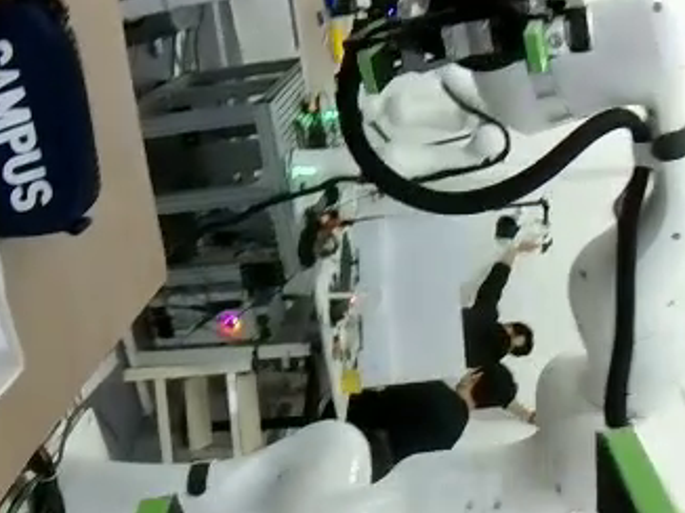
How far from the camera would you say the spot at pixel (288, 274) is in cm? Roughly is fine. Leave out the unit.
=> 267
How much is the distance from the spot at pixel (303, 469) to the spot at pixel (288, 274) in cm? Roughly is fine. Leave out the unit.
=> 185
Identify whichever of the spot at pixel (38, 316) and the spot at pixel (362, 308) lies farther from the camera.
=> spot at pixel (362, 308)
Let me know the depth of the spot at pixel (173, 167). [cm] Roughly is fine. Leave out the unit.
=> 284
